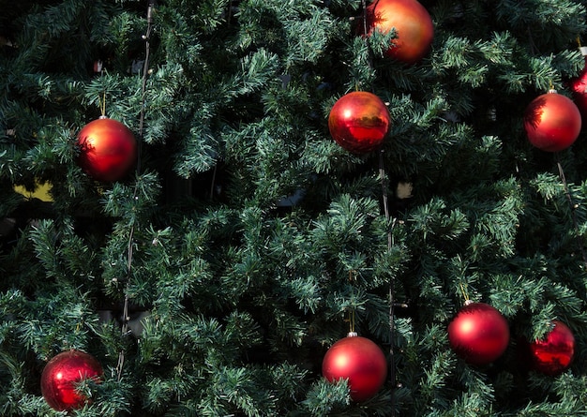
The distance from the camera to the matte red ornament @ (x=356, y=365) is 2.07 m.
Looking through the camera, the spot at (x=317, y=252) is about 2.16 m away.
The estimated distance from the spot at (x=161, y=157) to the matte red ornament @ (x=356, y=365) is 0.58 m.
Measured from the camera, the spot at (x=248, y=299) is 2.18 m away.
